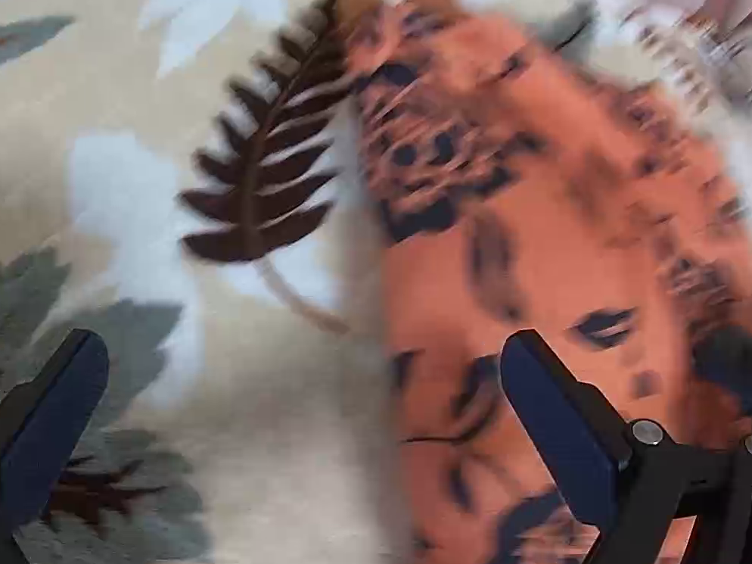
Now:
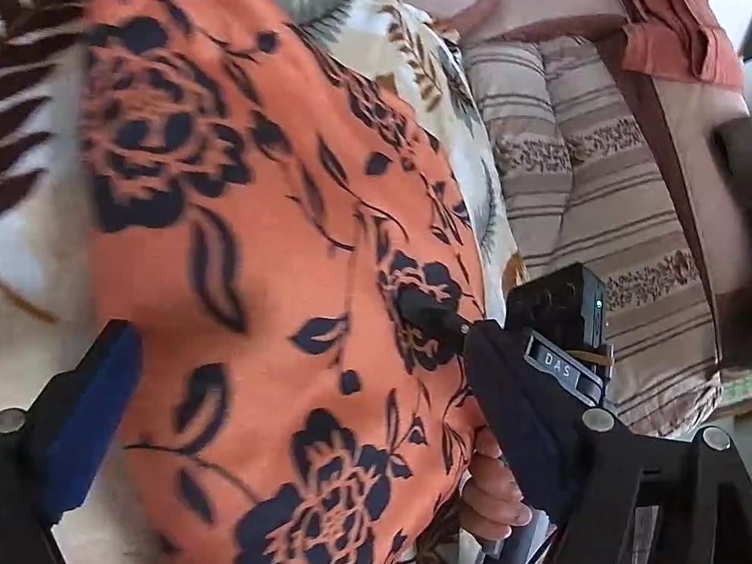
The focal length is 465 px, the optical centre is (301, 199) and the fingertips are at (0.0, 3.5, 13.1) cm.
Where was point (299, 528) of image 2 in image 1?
[552, 532]
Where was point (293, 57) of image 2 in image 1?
[545, 72]
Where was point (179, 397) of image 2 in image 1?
[455, 389]
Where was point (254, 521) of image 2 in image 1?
[512, 519]
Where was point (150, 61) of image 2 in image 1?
[408, 94]
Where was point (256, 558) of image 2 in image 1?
[504, 559]
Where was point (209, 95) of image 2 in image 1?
[467, 115]
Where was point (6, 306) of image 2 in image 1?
[299, 317]
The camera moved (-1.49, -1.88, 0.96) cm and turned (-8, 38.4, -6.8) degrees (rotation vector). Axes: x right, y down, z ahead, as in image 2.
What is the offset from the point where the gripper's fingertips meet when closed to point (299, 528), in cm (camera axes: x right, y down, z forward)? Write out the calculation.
Same point in image 1: (552, 532)
Lens distortion: too large to triangulate
Estimated depth: about 12.5 cm
Right of the camera: about -0.1 cm
Down from the camera: about 10.8 cm
From the fingertips = (right, down, depth) - fingertips = (-0.1, 10.8, 12.5) - (0.0, 3.5, 13.1) = (-0.1, 7.3, -0.6) cm
Is that point where the fingertips would close? no
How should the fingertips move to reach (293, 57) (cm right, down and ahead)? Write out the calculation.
Same point in image 1: (545, 72)
Lens distortion: too large to triangulate
Estimated depth: about 21.1 cm
Right of the camera: about -0.3 cm
Down from the camera: about -6.7 cm
From the fingertips = (right, down, depth) - fingertips = (-0.3, -6.7, 21.1) - (0.0, 3.5, 13.1) = (-0.3, -10.2, 8.0) cm
Is that point where the fingertips would close? no
